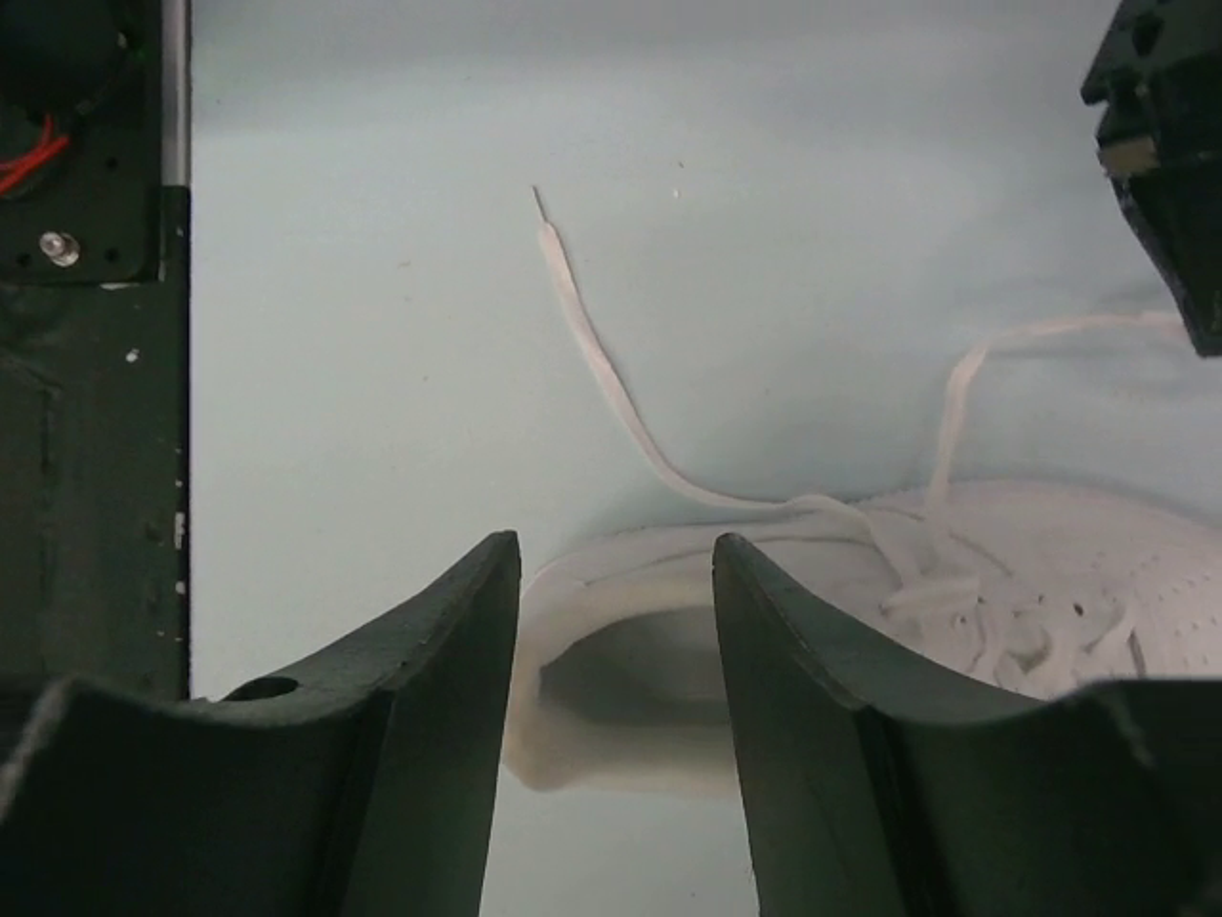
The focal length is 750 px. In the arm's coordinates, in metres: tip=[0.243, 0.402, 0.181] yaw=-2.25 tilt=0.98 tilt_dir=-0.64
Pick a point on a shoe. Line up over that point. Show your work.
Shoe: at (1033, 587)
Going straight down, the gripper lands at: (635, 541)
Gap right in the picture ~ 0.125 m
Gap up in the picture ~ -0.013 m
Picture right, in the arm's axes = (cos(yaw), sin(yaw)) = (cos(-2.25), sin(-2.25)) = (-0.628, -0.778)
Picture up, in the arm's axes = (-sin(yaw), cos(yaw)) = (0.778, -0.628)
Move = gap right * picture right + gap up * picture up = 0.125 * (-0.628, -0.778) + (-0.013) * (0.778, -0.628) = (-0.089, -0.089) m
New position = tip + move = (0.243, 0.402) + (-0.089, -0.089) = (0.154, 0.313) m
Length of the move = sqrt((-0.089)**2 + (-0.089)**2) = 0.126 m
Lined up already (within 0.02 m)? 0.126 >= 0.02, so no
